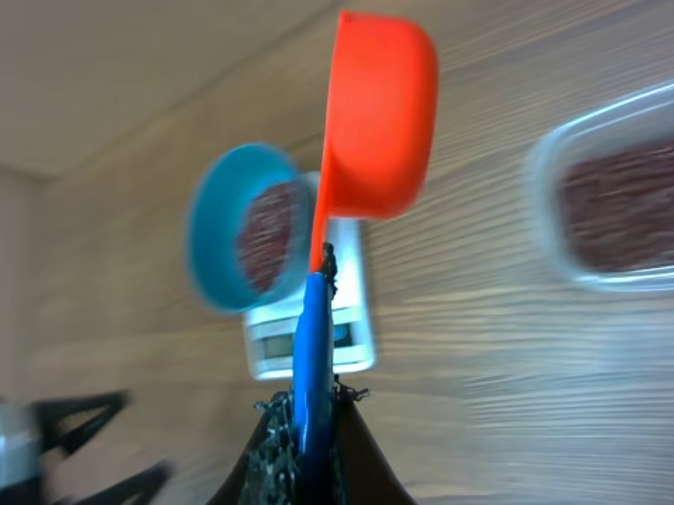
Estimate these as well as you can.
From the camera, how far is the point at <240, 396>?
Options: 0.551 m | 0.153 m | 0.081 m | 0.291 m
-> 0.551 m
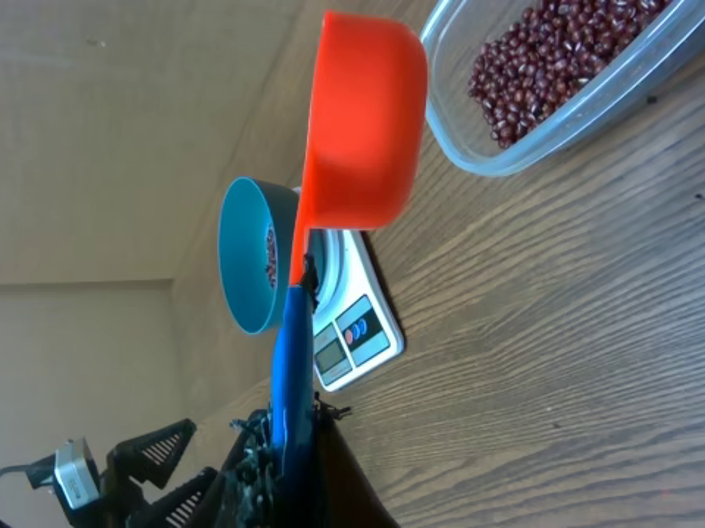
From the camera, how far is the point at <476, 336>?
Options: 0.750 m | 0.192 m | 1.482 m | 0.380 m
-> 0.380 m
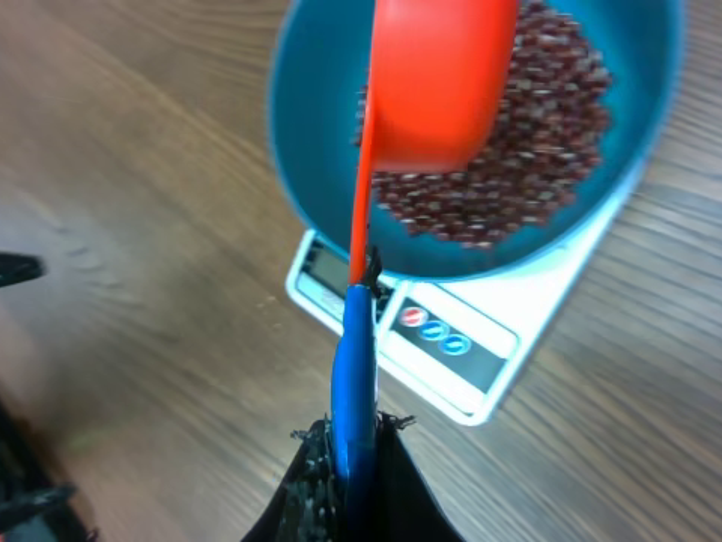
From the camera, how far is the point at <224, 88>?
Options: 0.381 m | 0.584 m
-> 0.381 m
